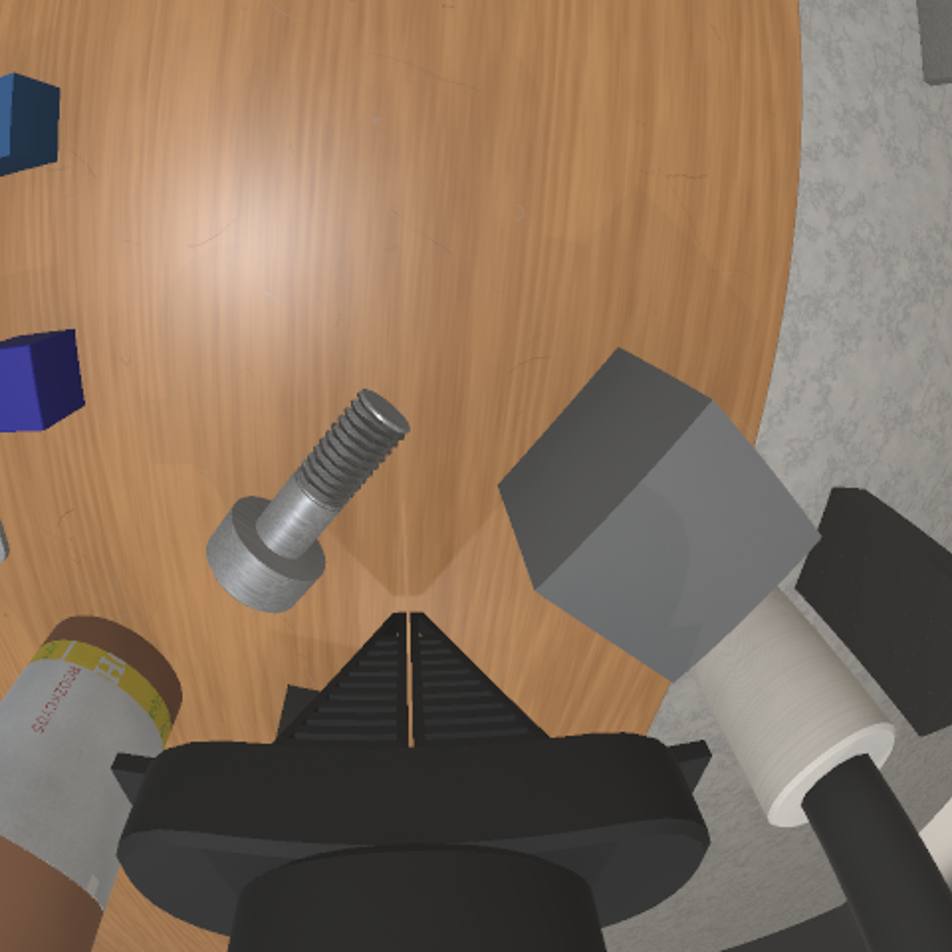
How far left/right must the TCP travel to sit in line with the block @ x=4, y=127 (centimeters)? A rough figure will do.
left: 10

Give the distance from the end effector fingertips to the block @ x=28, y=381. (Unit: centimeters) A rough figure will do.
13

whats the distance to the spot at x=6, y=46 from the gripper fingers
(Unit: centimeters) A rough figure will do.
22

The bolt is the target. How far do I shift sideways and vertically to align (centimeters)? A rough figure will do.
left: 3, up: 4

How far should the hand move laterally to line up with the block @ x=653, y=516 (centimeters)? A rough figure will do.
right: 5

Please say if the bottle is on the left or right of the tool.
left

